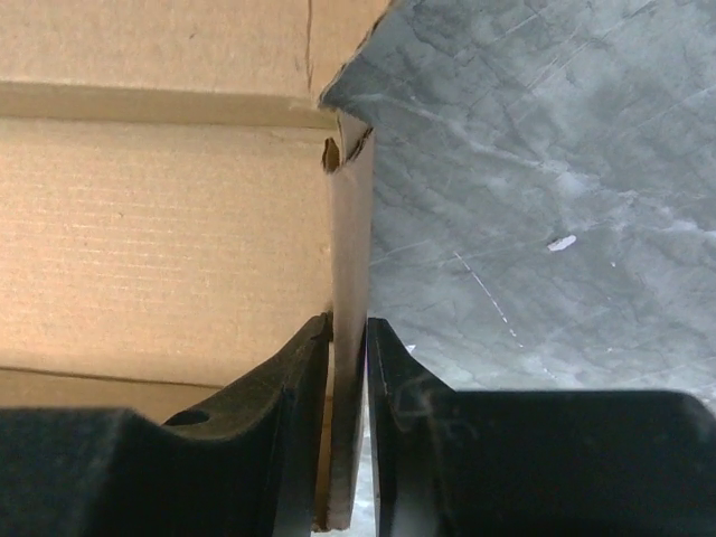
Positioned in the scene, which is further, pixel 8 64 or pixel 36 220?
pixel 36 220

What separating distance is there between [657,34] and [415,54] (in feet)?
0.180

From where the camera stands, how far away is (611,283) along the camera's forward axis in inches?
5.94

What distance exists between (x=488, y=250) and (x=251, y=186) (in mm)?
74

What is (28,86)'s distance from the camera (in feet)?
0.420

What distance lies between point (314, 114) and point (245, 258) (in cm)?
5.1

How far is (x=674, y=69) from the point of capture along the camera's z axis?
0.366 feet

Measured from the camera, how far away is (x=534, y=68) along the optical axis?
4.56 inches

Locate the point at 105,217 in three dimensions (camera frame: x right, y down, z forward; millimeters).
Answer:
(-78, -16, 151)

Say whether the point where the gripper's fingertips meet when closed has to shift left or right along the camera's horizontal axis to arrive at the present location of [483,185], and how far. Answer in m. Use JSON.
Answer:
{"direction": "right", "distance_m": 0.038}

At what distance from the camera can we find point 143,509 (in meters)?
0.035

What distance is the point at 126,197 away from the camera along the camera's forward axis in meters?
0.147

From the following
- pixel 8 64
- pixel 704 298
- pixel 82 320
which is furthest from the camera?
pixel 82 320

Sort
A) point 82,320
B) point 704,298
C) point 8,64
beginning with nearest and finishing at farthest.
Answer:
1. point 8,64
2. point 704,298
3. point 82,320

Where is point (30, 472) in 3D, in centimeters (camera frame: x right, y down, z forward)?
(-2.1, 1.3, 3.1)

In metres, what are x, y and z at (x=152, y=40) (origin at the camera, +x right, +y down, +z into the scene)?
(-0.051, -0.056, 0.120)

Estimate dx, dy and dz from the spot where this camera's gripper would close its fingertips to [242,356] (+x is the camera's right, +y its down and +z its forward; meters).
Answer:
(-0.038, 0.013, 0.022)

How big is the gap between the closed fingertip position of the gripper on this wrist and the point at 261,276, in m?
0.032

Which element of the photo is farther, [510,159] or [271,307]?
[271,307]

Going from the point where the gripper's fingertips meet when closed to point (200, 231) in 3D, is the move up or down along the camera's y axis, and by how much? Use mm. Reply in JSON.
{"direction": "up", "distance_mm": 29}

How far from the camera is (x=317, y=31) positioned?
11.5cm

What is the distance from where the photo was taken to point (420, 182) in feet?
0.454

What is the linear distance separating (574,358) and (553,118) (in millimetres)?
91

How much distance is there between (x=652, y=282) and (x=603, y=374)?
0.044 meters

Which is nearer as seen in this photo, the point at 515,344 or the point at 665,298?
the point at 665,298

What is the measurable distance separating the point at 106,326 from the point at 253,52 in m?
0.109

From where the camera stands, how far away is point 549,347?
17.0 cm
